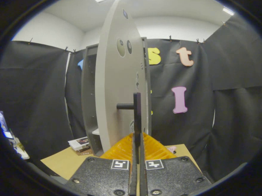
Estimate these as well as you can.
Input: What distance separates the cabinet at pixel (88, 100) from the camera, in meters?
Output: 0.596 meters
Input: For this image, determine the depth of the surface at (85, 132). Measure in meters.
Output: 1.081 meters
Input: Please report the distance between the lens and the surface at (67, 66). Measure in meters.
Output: 1.150 meters
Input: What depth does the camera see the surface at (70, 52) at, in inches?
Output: 45.2 inches
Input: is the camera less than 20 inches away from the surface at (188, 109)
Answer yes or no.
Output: no
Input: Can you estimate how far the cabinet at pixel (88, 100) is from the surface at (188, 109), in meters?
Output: 0.932 meters
